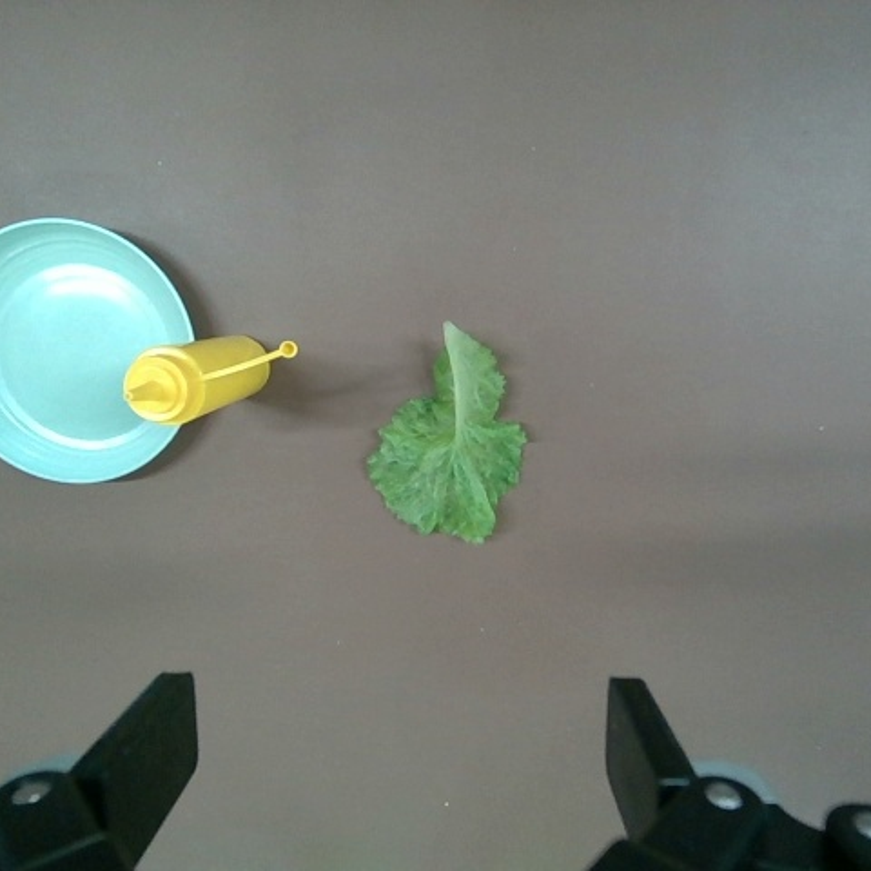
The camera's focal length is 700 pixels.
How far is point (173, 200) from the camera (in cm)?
52.5
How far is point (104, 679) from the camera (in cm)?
60.6
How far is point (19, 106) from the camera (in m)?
0.514
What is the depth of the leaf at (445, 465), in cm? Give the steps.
Real span: about 14.0 cm
Edges: (410, 523), (500, 375)
Span in pixels = sqrt((500 - 410)^2 + (523 - 375)^2) = 173 px
Depth = focal length * real span / span in pixels = 700 * 14.0 / 173 = 56.6 cm
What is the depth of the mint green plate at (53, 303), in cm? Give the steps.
Real span: about 19.8 cm
Edges: (39, 476), (81, 222)
Span in pixels = sqrt((81 - 39)^2 + (476 - 222)^2) = 257 px
Depth = focal length * real span / span in pixels = 700 * 19.8 / 257 = 53.9 cm
